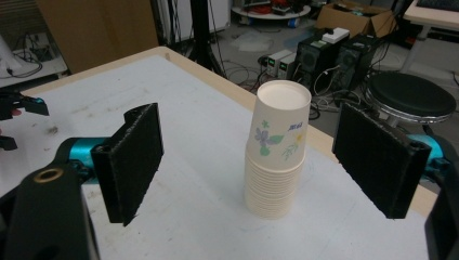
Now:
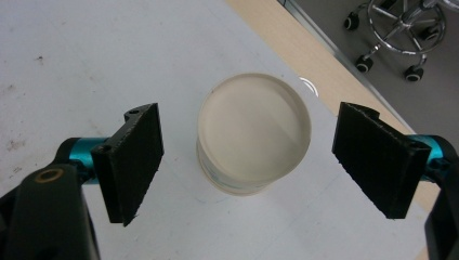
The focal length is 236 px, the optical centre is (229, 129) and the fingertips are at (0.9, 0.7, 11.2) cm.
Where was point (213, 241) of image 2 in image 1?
out of view
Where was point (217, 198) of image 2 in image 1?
[256, 226]
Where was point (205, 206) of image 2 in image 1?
[247, 233]
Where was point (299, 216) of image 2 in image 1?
[331, 237]
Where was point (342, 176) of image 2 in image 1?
[359, 203]
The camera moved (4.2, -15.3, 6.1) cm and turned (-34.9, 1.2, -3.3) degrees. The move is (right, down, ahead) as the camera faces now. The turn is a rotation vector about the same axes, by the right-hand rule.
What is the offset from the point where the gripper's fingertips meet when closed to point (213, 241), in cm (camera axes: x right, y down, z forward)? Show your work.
In image 1: out of view, so can't triangulate
Estimated depth ≈ 26.5 cm
Right of the camera = (x - centre x) × depth / focal length = (213 - 229) × 26.5 / 236 = -1.8 cm
Down from the camera = (y - centre y) × depth / focal length = (241 - 129) × 26.5 / 236 = 12.6 cm
Offset = (right, down, depth) - fingertips = (-1.8, 12.6, 26.5) - (0.9, 0.7, 11.2) = (-2.7, 11.9, 15.3) cm
Between the fingers? no
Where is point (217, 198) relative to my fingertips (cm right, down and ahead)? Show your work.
In image 1: (256, 226)
Lens distortion: small
Without the rotation = (256, 226) rotated by (34.9, -1.2, 3.3) degrees = (248, 78)
Disparity in y = 78 - 198 = -120 px
Pixels from centre = 78 - 129 = -51 px
Depth = (focal length × move down - pixels from centre × move ahead) / disparity = (236 × (-15.3) - (-51) × 6.1) / (-120) = (-3610.8 - (-311.1)) / (-120) = -3299.7 / (-120) = 27.5 cm
Right of the camera = (x - centre x) × depth / focal length = (217 - 229) × 27.5 / 236 = -1.4 cm
Down from the camera = (y - centre y) × depth / focal length = (198 - 129) × 27.5 / 236 = 8.0 cm
Offset = (right, down, depth) - fingertips = (-1.4, 8.0, 27.5) - (0.9, 0.7, 11.2) = (-2.3, 7.3, 16.3) cm
Between the fingers? no
